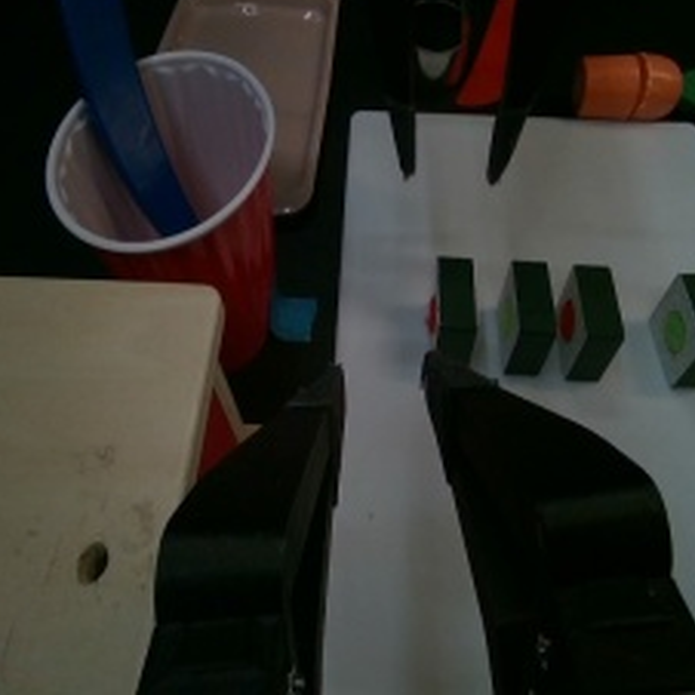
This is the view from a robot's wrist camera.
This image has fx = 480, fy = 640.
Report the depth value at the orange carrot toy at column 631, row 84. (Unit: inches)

12.7 in

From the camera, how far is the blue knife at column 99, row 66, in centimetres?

19.9 cm

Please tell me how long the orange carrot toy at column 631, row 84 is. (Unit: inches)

2.8 in

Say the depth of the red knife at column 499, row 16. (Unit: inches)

15.5 in

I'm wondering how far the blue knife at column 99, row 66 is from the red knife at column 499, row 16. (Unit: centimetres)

31.3 cm

